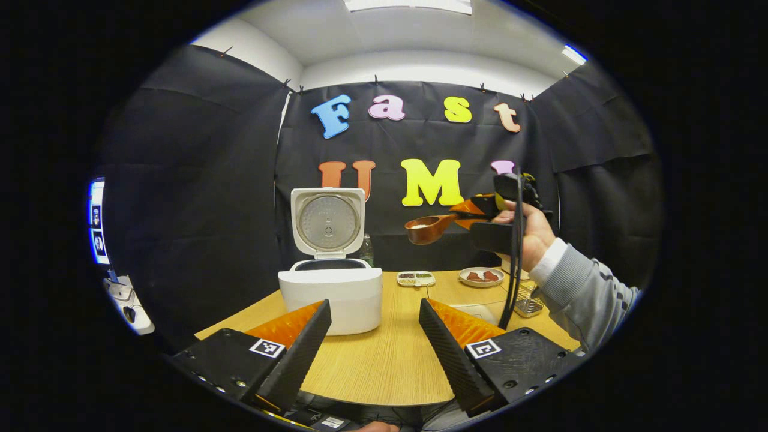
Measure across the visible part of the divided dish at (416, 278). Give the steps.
Real size: about 15.5 cm
Opposite edges: (396, 279), (435, 279)
Size in the image = 435 - 396 = 39 px
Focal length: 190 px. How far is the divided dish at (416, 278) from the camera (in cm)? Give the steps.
Depth = focal length * real size / size in the image = 190 * 15.5 / 39 = 75.5 cm
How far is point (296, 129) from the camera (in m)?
0.986
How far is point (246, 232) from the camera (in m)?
0.783
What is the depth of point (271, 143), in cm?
91.0
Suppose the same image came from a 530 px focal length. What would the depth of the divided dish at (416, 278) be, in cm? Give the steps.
Depth = focal length * real size / size in the image = 530 * 15.5 / 39 = 210.6 cm
